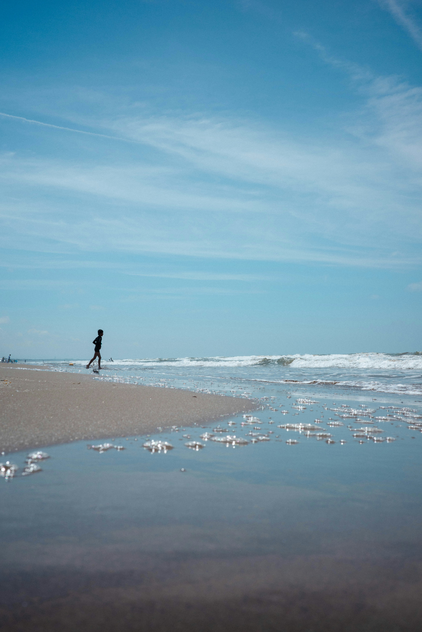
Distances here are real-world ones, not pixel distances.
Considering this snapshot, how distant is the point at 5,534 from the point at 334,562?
147 centimetres

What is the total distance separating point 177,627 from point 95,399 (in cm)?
516

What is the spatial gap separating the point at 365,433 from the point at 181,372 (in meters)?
15.3

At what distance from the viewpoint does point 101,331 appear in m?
18.5

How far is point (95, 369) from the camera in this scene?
770 inches

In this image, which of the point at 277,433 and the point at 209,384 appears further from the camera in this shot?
the point at 209,384

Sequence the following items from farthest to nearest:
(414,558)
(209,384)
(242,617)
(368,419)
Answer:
(209,384) > (368,419) > (414,558) > (242,617)

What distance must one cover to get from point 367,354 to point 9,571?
3700 cm

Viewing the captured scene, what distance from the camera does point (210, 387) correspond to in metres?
10.3

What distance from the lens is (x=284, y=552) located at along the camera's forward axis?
5.73 feet

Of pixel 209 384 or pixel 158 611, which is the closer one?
pixel 158 611

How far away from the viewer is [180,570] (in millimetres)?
1576

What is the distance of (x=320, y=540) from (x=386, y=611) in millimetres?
500

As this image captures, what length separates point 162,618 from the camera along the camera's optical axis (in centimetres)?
129

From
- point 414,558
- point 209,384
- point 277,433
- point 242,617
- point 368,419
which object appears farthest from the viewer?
point 209,384

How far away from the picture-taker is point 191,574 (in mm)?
1556

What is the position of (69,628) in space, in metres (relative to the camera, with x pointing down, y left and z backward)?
(0.97, 0.44, -1.23)

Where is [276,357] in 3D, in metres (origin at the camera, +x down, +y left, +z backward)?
(4.08, -6.41, -38.97)

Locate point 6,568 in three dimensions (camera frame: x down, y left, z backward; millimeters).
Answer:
(984, 797, -1540)

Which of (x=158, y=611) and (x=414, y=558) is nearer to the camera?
(x=158, y=611)

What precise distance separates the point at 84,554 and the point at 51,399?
4398mm

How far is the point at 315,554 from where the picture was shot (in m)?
1.74

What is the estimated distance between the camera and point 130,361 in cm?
5412
